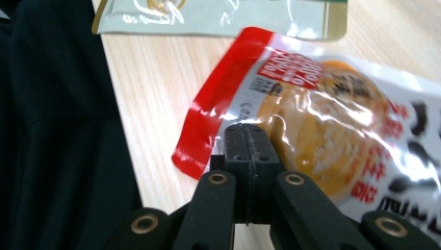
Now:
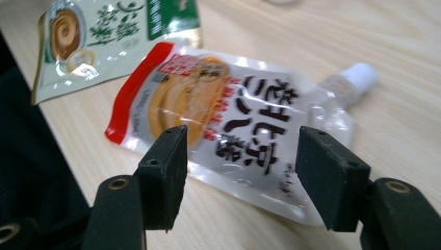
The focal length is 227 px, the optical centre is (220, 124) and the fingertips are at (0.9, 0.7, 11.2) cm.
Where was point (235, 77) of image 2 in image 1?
[395, 103]
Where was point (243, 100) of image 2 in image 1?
[422, 146]
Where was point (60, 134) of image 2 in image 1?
[120, 85]
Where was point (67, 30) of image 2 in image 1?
out of view
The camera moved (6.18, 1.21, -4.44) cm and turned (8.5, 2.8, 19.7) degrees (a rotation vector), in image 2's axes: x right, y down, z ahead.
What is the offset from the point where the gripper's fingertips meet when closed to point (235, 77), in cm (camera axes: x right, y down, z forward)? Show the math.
In image 1: (395, 103)
Lens distortion: small
Without the rotation = (395, 103) rotated by (-8.5, -2.8, -19.7) degrees = (364, 83)
Disparity in x = 364 - 235 = 129 px
Pixels from centre = 364 - 220 = 144 px
Depth = (focal length * move right - pixels from centre * move ahead) / disparity = (227 * 6.18 - 144 * (-4.44)) / 129 = (1402.86 - (-639.36)) / 129 = 2042.22 / 129 = 15.8 cm
Right of the camera = (x - centre x) * depth / focal length = (235 - 220) * 15.8 / 227 = 1.0 cm
Down from the camera = (y - centre y) * depth / focal length = (77 - 124) * 15.8 / 227 = -3.3 cm
Offset = (right, down, depth) - fingertips = (1.0, -3.3, 15.8) - (0.9, 0.7, 11.2) = (0.1, -4.0, 4.6) cm
Would the fingertips close on that exact spot? no
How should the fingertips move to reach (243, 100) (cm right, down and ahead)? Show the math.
In image 1: (422, 146)
Lens distortion: small
Without the rotation = (422, 146) rotated by (-8.5, -2.8, -19.7) degrees = (405, 113)
Disparity in x = 405 - 243 = 162 px
Pixels from centre = 405 - 220 = 185 px
Depth = (focal length * move right - pixels from centre * move ahead) / disparity = (227 * 6.18 - 185 * (-4.44)) / 162 = (1402.86 - (-821.4)) / 162 = 2224.26 / 162 = 13.7 cm
Right of the camera = (x - centre x) * depth / focal length = (243 - 220) * 13.7 / 227 = 1.4 cm
Down from the camera = (y - centre y) * depth / focal length = (100 - 124) * 13.7 / 227 = -1.4 cm
Offset = (right, down, depth) - fingertips = (1.4, -1.4, 13.7) - (0.9, 0.7, 11.2) = (0.5, -2.1, 2.5) cm
Would the fingertips close on that exact spot? no
